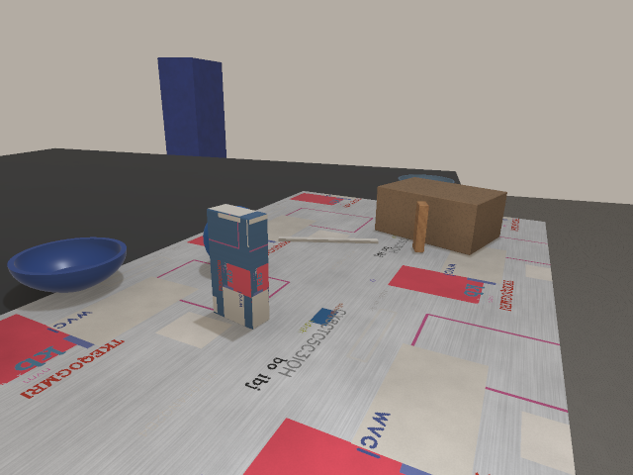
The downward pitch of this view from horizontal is 19 degrees.
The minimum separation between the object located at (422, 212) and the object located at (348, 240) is 41 mm.
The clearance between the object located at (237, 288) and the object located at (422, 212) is 220 mm.
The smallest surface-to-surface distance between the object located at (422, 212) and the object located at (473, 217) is 16 mm.
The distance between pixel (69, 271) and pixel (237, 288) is 148 mm.
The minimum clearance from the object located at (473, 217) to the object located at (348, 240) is 36 mm.
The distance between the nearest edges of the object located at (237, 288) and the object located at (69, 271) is 103 mm.
